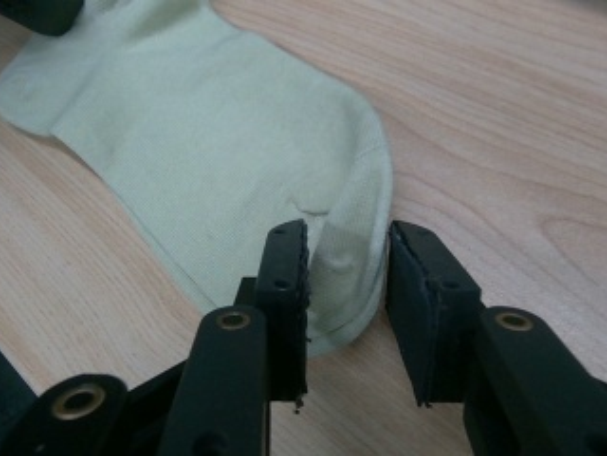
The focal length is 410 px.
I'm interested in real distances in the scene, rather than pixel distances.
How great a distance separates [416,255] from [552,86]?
0.09 m

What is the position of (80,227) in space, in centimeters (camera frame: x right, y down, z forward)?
(-8.2, 0.0, 15.3)

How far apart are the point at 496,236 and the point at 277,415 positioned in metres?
0.08

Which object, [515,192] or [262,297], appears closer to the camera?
[262,297]

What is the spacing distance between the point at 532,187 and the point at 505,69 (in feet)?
0.14

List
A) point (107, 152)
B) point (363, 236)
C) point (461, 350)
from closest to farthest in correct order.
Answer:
point (461, 350), point (363, 236), point (107, 152)

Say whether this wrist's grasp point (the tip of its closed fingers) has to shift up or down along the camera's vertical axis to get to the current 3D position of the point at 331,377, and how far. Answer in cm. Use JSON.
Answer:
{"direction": "down", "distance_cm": 3.6}

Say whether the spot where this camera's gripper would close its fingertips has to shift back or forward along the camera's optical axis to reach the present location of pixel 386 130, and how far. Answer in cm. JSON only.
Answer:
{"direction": "forward", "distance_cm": 2.2}

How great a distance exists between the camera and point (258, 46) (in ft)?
0.50

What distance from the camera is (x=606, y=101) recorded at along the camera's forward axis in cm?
12.2

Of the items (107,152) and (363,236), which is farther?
(107,152)

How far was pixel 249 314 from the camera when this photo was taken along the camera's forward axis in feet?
0.23

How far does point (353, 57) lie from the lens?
0.485 ft

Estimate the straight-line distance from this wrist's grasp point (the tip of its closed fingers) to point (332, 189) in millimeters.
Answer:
18

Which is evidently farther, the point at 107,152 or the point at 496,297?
the point at 107,152

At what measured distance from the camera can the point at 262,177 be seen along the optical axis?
12.5 cm

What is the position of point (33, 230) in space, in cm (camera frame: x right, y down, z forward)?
(-10.2, 0.1, 15.7)

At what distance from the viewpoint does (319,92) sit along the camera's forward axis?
0.433ft

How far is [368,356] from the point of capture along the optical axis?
0.375 feet

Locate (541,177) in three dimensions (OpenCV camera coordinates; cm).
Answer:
(7.0, -1.5, 12.0)

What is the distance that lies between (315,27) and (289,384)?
0.13 m

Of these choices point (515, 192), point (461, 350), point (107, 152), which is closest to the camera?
point (461, 350)

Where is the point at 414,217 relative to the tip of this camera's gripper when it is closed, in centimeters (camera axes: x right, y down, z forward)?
(2.3, -1.0, 1.3)

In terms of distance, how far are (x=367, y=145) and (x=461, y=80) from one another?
0.164ft

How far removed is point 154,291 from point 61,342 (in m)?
0.04

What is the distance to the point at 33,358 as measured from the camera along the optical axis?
0.14 m

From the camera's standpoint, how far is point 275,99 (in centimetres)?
13.8
